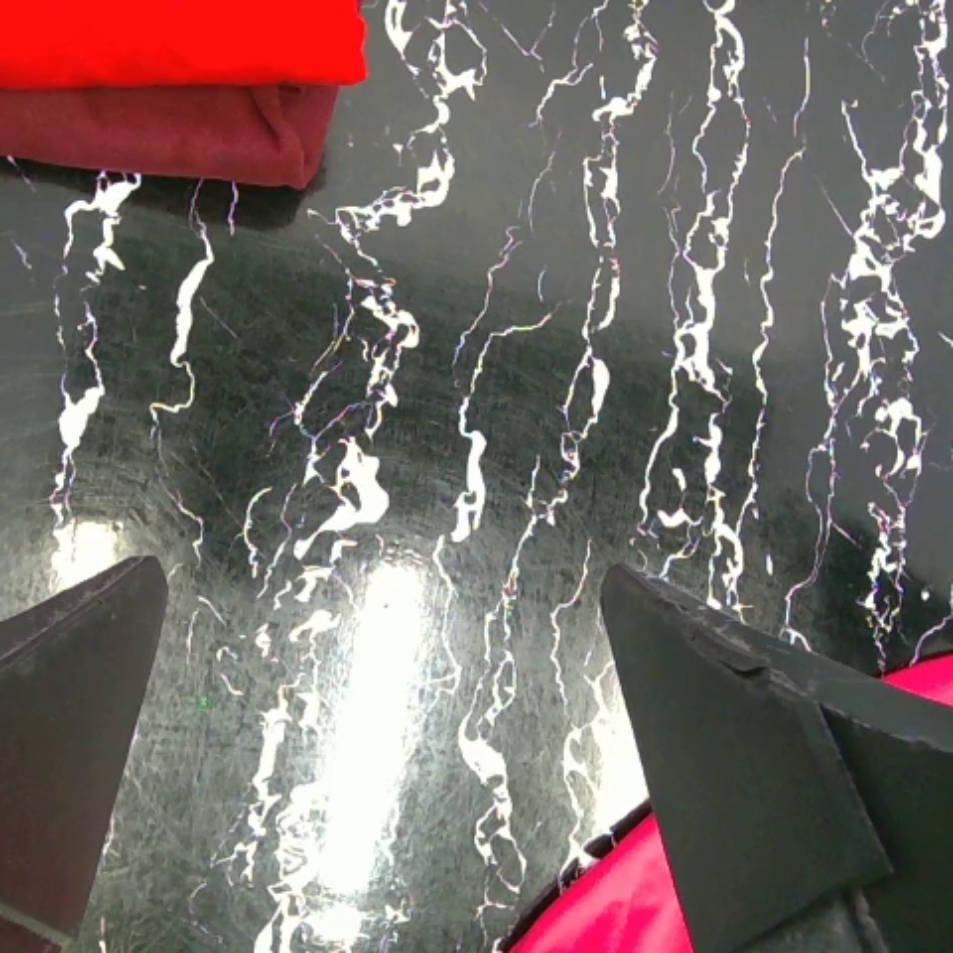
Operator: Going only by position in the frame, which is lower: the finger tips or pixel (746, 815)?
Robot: pixel (746, 815)
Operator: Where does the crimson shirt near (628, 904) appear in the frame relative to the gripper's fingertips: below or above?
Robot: below
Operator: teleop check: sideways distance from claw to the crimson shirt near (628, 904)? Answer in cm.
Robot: right 11.6
